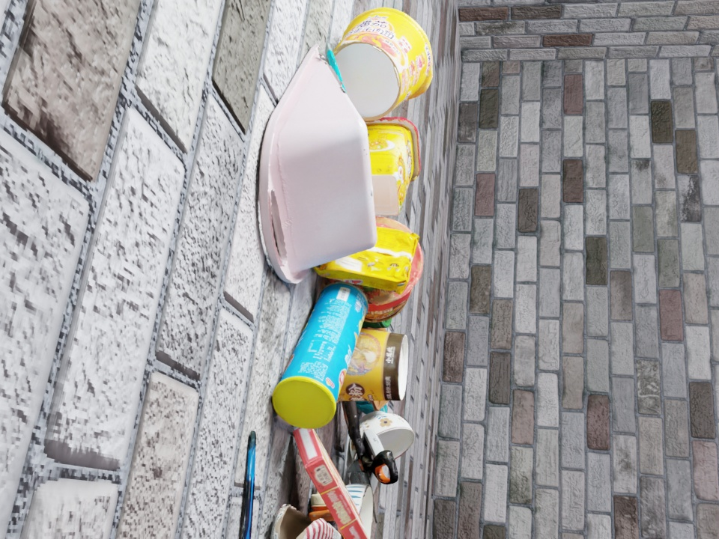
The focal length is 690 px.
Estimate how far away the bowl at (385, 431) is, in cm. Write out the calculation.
Opposite edges: (361, 434), (415, 434)
Real size parallel to the image plane ~ 9.2 cm
Size in the image = 415 - 361 = 54 px
Depth = focal length * real size / size in the image = 690 * 9.2 / 54 = 117.6 cm
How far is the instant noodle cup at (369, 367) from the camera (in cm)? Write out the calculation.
Opposite edges: (376, 329), (376, 407)
Real size parallel to the image plane ~ 11.1 cm
Size in the image = 407 - 329 = 78 px
Depth = focal length * real size / size in the image = 690 * 11.1 / 78 = 98.2 cm
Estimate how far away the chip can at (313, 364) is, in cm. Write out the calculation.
Opposite edges: (341, 283), (296, 427)
Real size parallel to the image plane ~ 18.4 cm
Size in the image = sqrt((341 - 296)**2 + (427 - 283)**2) = 151 px
Depth = focal length * real size / size in the image = 690 * 18.4 / 151 = 84.1 cm
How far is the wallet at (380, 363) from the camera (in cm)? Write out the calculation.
Opposite edges: (375, 329), (375, 408)
Real size parallel to the image plane ~ 13.4 cm
Size in the image = 408 - 329 = 79 px
Depth = focal length * real size / size in the image = 690 * 13.4 / 79 = 117.0 cm
